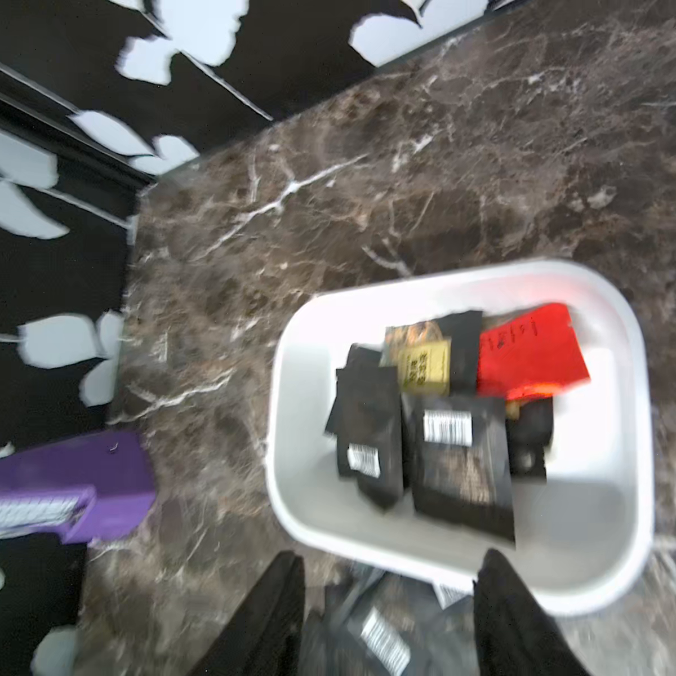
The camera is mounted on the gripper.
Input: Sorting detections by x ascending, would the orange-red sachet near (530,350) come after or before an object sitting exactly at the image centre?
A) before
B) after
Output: B
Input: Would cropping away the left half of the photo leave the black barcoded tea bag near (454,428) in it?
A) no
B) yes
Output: B
